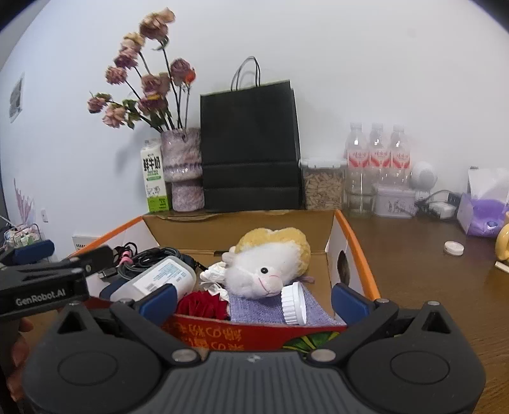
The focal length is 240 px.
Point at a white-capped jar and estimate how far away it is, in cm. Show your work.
Position in the image: (323, 188)
Edge pixels: (303, 183), (344, 184)
Size in pixels = √((344 - 303)² + (184 - 183)²) = 41 px
Real size ≈ 10.2 cm
Distance = focal length · real size / size in pixels = 240 · 10.2 / 41 = 59.7 cm
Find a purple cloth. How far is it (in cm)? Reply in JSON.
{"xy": [258, 307], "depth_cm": 21.6}
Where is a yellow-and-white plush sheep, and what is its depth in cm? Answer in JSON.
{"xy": [270, 258], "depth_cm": 24.0}
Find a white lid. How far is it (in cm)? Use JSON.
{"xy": [454, 247], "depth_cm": 30.7}
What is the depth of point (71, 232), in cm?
109.7
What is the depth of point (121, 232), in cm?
33.7
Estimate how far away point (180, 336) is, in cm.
15.1
